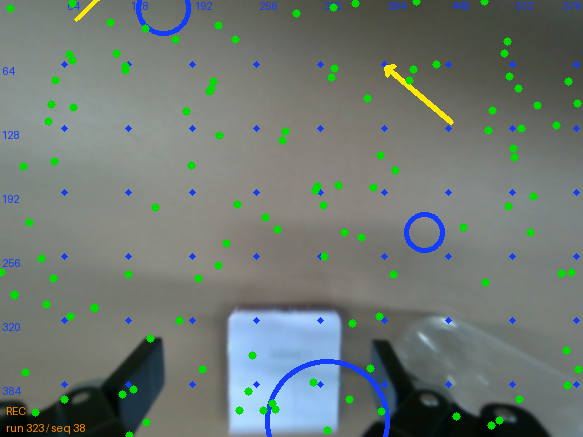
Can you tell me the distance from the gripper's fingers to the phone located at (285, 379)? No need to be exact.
9 centimetres
